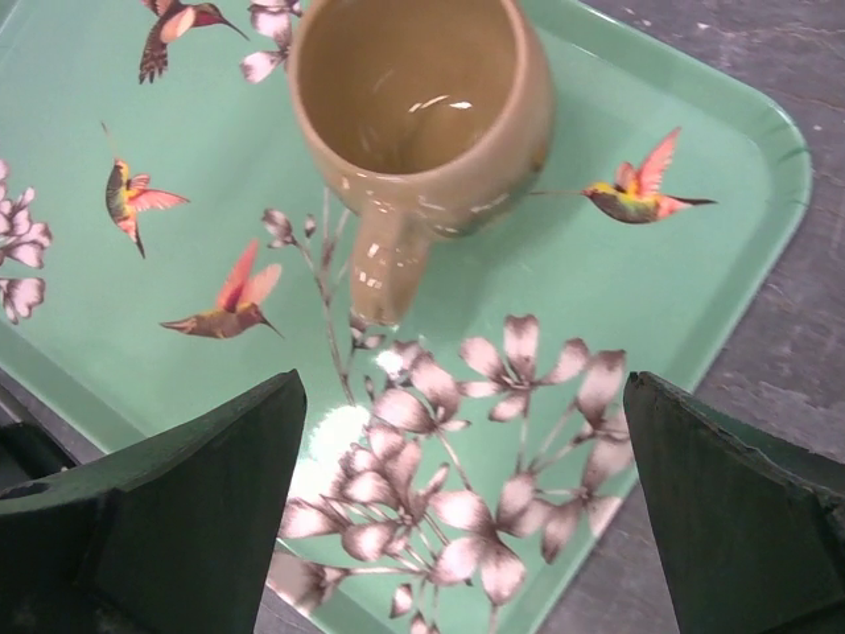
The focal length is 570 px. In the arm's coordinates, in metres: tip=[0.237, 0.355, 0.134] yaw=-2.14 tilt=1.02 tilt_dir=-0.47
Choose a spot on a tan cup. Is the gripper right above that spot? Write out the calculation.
Tan cup: pixel (419, 73)
Going straight down, the gripper lands at: (505, 387)
Offset right in the picture ≈ -0.035 m
Offset up in the picture ≈ 0.140 m
Picture right, in the arm's axes = (cos(yaw), sin(yaw)) = (cos(-2.14), sin(-2.14)) = (-0.539, -0.842)
Picture up, in the arm's axes = (-sin(yaw), cos(yaw)) = (0.842, -0.539)
Move = offset right × picture right + offset up × picture up = -0.035 × (-0.539, -0.842) + 0.140 × (0.842, -0.539) = (0.137, -0.046) m
New position = tip + move = (0.237, 0.355) + (0.137, -0.046) = (0.374, 0.309) m
Distance to move = √(0.137² + (-0.046)²) = 0.145 m
Lined up (within 0.02 m)? 0.145 ≥ 0.02, so no
